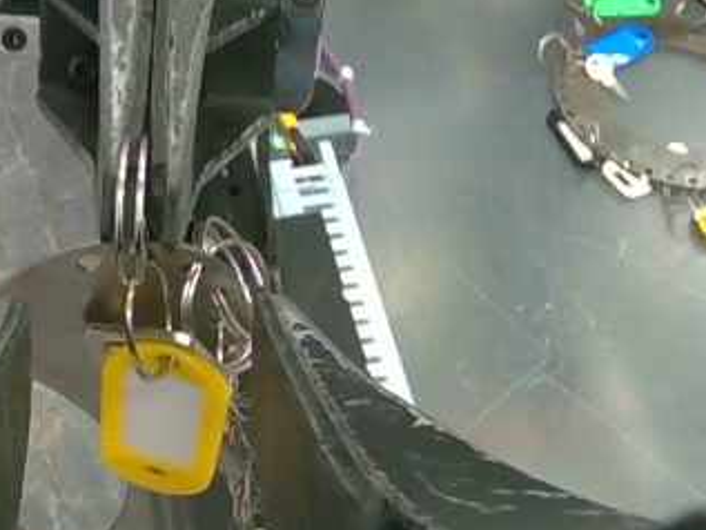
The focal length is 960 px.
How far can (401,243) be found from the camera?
0.537 meters

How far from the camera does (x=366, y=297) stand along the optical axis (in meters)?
0.515

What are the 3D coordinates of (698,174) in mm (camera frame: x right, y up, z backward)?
(185, 51, -577)

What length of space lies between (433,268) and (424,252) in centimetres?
1.1

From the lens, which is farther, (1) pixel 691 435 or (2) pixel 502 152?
(2) pixel 502 152

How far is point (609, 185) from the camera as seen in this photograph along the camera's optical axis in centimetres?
57.2

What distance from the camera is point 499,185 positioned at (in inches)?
22.23

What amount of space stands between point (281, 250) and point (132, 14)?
379 millimetres

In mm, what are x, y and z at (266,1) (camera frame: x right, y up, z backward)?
(-18, 55, -197)

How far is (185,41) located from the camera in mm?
149

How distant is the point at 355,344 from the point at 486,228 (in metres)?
0.105

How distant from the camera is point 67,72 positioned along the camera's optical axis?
198 mm

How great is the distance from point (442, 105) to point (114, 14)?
46.0 centimetres

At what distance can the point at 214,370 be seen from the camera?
6.22 inches

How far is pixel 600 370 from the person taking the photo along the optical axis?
0.507 m

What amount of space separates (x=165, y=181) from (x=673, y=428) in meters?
0.401

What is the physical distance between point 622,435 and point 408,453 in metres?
0.419

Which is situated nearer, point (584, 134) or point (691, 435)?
point (691, 435)

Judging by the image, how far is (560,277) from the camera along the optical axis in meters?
0.535

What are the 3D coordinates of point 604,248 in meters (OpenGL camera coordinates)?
(0.129, 0.010, -0.548)
